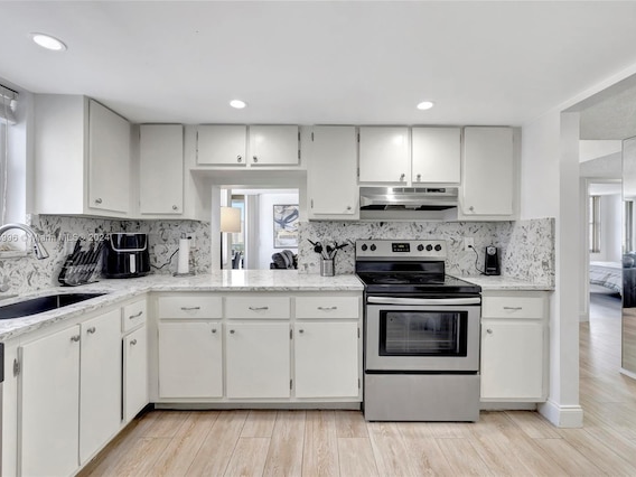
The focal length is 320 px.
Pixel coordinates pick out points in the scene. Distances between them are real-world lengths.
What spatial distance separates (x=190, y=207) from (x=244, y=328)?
1.10 m

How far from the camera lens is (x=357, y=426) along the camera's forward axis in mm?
2176

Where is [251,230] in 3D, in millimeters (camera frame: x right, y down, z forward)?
(-1346, -171, 6605)

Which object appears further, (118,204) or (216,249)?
(216,249)

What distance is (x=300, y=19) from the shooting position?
1367 mm

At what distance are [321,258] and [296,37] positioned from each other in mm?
1700

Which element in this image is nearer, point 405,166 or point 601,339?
point 405,166

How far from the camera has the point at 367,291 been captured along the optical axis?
224 cm

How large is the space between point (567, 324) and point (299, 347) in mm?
1849

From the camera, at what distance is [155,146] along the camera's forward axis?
8.64 ft

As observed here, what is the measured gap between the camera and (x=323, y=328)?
2285mm

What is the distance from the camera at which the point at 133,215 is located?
2.65 meters

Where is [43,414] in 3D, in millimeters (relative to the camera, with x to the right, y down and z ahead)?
(-1192, 766, 1433)

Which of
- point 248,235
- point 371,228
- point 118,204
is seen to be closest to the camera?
point 118,204

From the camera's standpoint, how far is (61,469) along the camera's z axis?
1.52 metres

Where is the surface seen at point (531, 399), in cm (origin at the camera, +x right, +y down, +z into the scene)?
(152, 114, 227)

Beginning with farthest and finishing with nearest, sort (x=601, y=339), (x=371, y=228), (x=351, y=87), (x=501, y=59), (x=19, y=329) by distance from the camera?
(x=601, y=339) → (x=371, y=228) → (x=351, y=87) → (x=501, y=59) → (x=19, y=329)

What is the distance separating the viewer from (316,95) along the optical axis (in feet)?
6.88

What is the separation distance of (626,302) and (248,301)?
11.1 ft

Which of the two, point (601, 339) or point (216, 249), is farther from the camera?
point (601, 339)

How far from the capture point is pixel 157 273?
9.74ft

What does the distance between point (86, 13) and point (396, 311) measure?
7.40 feet

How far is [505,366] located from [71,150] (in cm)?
328
